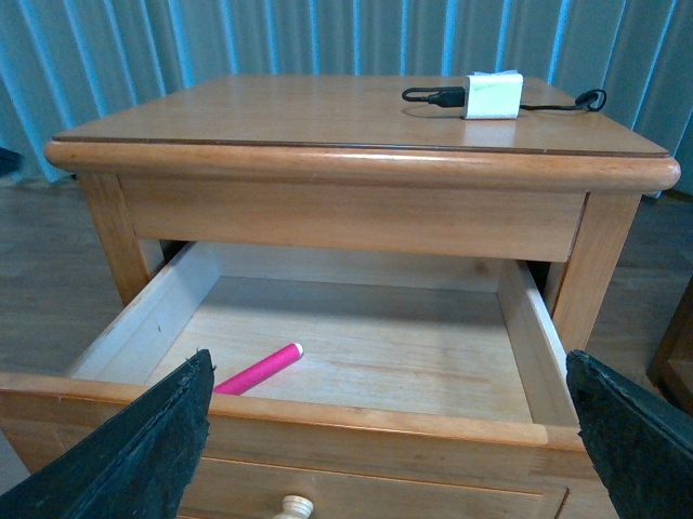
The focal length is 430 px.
Question: For a student exercise: find the displacement, in the gripper frame, from the fingertips to the drawer at pixel (381, 422).
Answer: About 1.0 cm right, 11.1 cm down and 7.5 cm forward.

Question: Determine whether the dresser at pixel (357, 161) is within 40 cm of the end-effector fingertips. Reply YES or NO.
Answer: YES

Question: Relative to my fingertips, how far to the side is the white charger block at pixel (494, 96)?
Answer: Estimate: 11.5 cm right.

Question: Please tell me if, in the camera image, the end effector must shift up or down to be aimed at the pink marker at pixel (257, 370).
Answer: Down, as the camera sees it.

Question: From this vantage point, how far off is the pink marker at pixel (257, 370)?
Answer: 38.4 cm from the camera.

